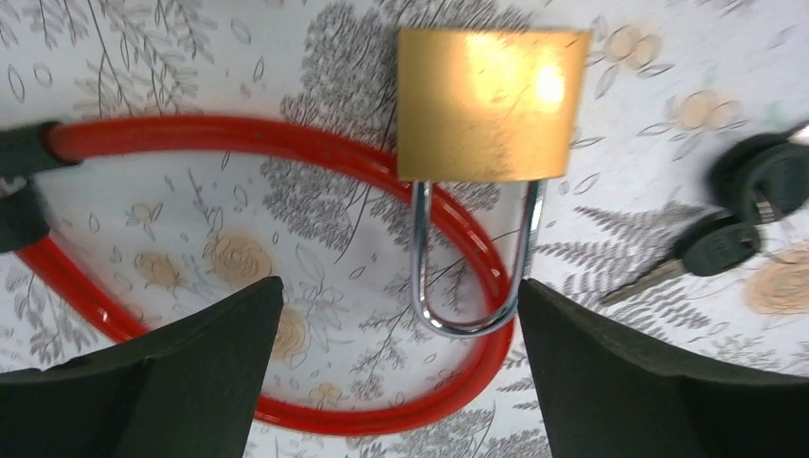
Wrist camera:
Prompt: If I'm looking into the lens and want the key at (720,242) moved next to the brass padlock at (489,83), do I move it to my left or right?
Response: right

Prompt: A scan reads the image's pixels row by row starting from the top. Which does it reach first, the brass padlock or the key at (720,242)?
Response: the brass padlock

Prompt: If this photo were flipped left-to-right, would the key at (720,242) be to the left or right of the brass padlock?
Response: left

